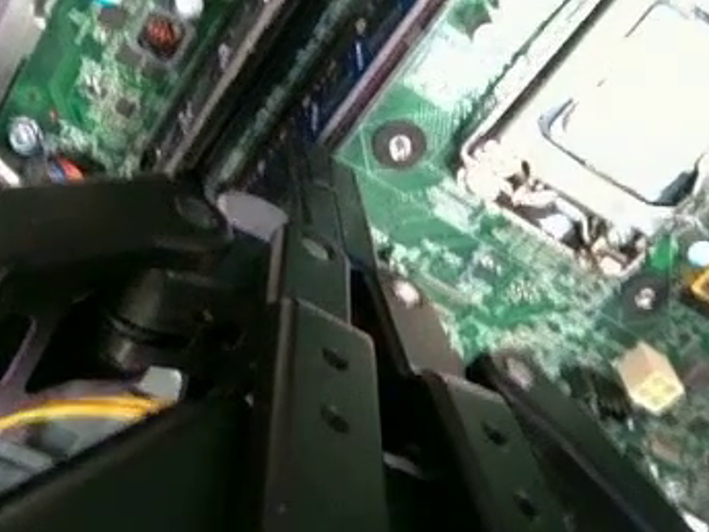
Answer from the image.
- Camera distance of the silver processor socket at (650, 100), in centimetres? Digits only.
= 17.9
- Which is closest to the camera between the spot at (582, 508) and the spot at (695, 9)?
= spot at (582, 508)
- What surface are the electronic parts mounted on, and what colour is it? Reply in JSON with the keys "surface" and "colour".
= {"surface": "circuit board", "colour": "green"}
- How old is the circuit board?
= Can't tell from the photo.
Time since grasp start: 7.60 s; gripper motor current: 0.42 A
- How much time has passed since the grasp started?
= It has been 7.60 s since the grasp started.
- What distance separates the spot at (17, 46) from the camera, in centimetres? Digits only.
= 17.5
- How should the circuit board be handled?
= Gently, by its edges, avoiding static.
